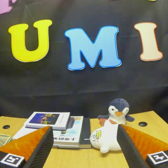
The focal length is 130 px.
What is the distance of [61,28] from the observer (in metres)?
0.77

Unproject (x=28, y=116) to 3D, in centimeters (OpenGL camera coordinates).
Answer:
(-43.1, -29.7, -93.0)

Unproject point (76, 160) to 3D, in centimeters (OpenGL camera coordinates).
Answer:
(-3.4, -37.4, -46.2)

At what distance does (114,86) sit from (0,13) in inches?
43.21

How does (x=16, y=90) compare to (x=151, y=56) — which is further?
(x=16, y=90)

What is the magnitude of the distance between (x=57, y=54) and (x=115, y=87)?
455 millimetres

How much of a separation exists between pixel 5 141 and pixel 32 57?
24.77 inches

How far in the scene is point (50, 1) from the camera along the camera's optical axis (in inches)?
28.48

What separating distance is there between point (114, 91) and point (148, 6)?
0.74 m

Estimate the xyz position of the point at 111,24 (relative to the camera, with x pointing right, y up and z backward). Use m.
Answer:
(0.175, 0.439, -0.748)

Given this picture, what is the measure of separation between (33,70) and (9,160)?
0.85m

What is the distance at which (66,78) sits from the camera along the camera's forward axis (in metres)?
0.85

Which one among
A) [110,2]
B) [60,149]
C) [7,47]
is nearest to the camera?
[60,149]

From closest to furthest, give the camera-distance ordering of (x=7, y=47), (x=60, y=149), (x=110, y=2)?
(x=60, y=149), (x=110, y=2), (x=7, y=47)

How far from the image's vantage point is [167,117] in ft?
2.64

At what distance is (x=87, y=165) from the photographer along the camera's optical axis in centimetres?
42.8

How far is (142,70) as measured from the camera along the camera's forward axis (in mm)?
794

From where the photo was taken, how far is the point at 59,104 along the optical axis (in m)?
0.90

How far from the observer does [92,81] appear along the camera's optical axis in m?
0.85

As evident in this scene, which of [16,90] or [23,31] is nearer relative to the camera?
[23,31]

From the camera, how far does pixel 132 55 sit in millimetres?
780

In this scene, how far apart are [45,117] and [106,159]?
0.41m

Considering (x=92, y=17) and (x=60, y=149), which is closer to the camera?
(x=60, y=149)
